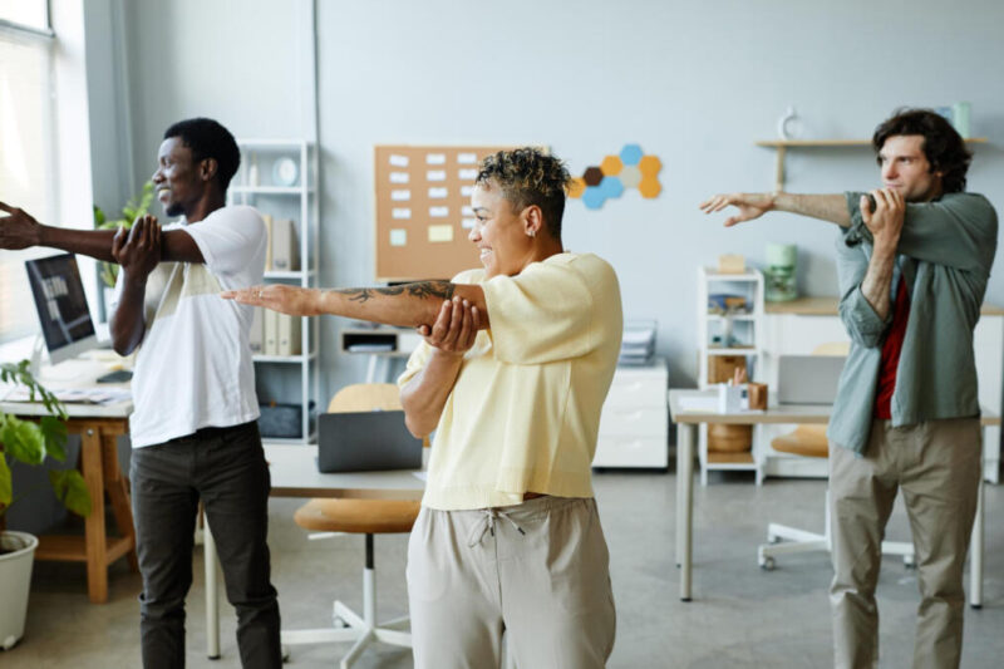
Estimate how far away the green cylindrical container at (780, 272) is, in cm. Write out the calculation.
Endpoints: (780, 243), (781, 302)
Physical size: about 32.9 cm
Size in the image = sqrt((781 - 780)^2 + (302 - 243)^2) = 59 px
Focal length: about 1060 px
Depth = focal length * physical size / size in the image = 1060 * 32.9 / 59 = 591.1 cm
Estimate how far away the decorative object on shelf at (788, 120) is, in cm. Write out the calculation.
Endpoints: (793, 105), (782, 140)
Physical size: about 20.2 cm
Size in the image = sqrt((793 - 782)^2 + (140 - 105)^2) = 37 px
Depth = focal length * physical size / size in the image = 1060 * 20.2 / 37 = 578.7 cm
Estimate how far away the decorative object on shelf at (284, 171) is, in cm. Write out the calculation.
Endpoints: (286, 156), (286, 187)
Physical size: about 18.2 cm
Size in the image = 187 - 156 = 31 px
Depth = focal length * physical size / size in the image = 1060 * 18.2 / 31 = 622.3 cm
